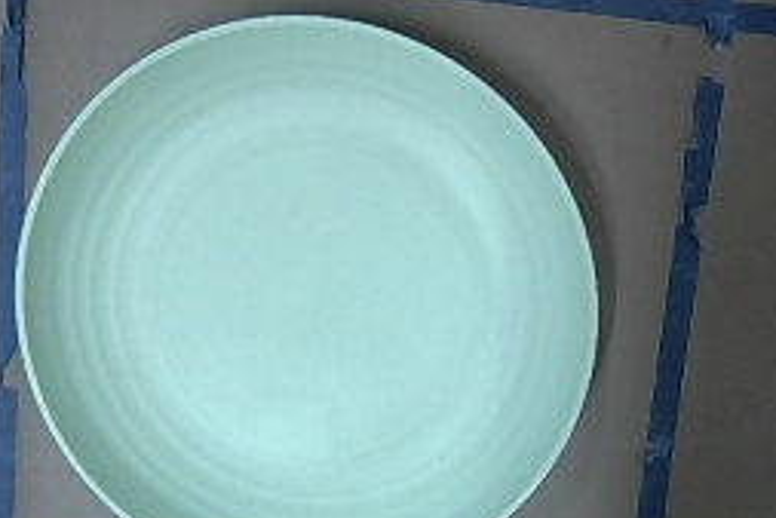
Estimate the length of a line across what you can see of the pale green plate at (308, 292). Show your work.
Physical size ≈ 19.9 cm
Edge pixels: (19, 301), (596, 301)
Size in the image = 596 − 19 = 577 px
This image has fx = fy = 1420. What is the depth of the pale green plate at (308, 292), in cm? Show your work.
Distance = focal length × physical size / size in the image = 1420 × 19.9 / 577 = 49.0 cm
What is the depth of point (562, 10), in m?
0.49
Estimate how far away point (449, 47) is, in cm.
49.6
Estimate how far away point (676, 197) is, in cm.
50.8
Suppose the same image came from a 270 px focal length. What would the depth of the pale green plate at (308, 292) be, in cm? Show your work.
Distance = focal length × physical size / size in the image = 270 × 19.9 / 577 = 9.3 cm
